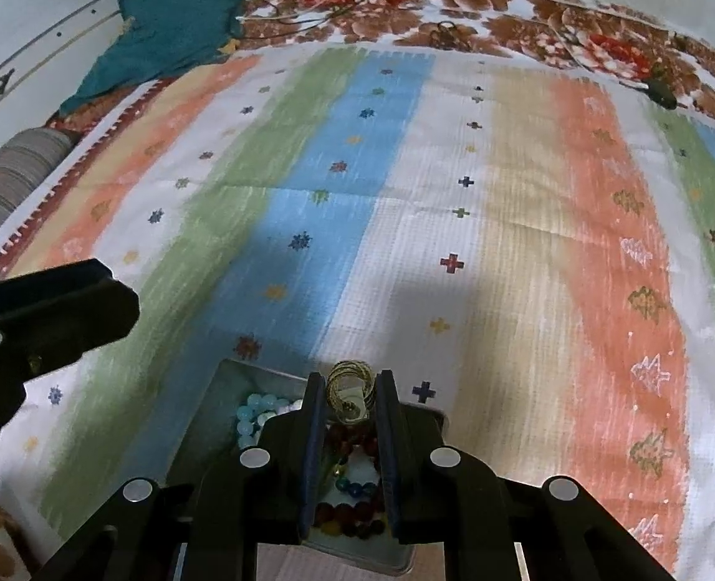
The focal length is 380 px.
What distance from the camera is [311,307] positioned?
31.2 cm

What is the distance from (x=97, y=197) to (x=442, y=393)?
52.0cm

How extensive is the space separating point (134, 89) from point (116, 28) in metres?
0.451

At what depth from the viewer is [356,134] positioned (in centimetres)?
44.3

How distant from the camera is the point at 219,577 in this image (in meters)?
0.045

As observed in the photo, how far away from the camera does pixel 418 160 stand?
15.83 inches

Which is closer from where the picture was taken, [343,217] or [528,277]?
[528,277]

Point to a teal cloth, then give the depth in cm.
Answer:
(176, 17), 68.4 cm

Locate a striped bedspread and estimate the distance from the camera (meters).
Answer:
(482, 235), 0.331 meters

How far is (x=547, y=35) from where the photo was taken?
566 millimetres

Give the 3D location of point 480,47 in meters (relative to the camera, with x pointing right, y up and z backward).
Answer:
(0.225, 0.446, -0.575)

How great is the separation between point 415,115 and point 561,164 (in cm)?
19.5

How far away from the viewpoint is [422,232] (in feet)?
1.117

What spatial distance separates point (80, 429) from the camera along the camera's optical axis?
0.258 meters

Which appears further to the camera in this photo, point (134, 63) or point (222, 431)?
point (134, 63)

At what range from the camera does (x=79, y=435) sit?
25.5cm

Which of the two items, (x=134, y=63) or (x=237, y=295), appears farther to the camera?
(x=134, y=63)

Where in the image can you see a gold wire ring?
[350, 379]

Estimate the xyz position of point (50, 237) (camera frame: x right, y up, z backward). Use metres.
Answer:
(-0.447, 0.079, -0.424)

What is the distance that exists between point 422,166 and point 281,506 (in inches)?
15.07
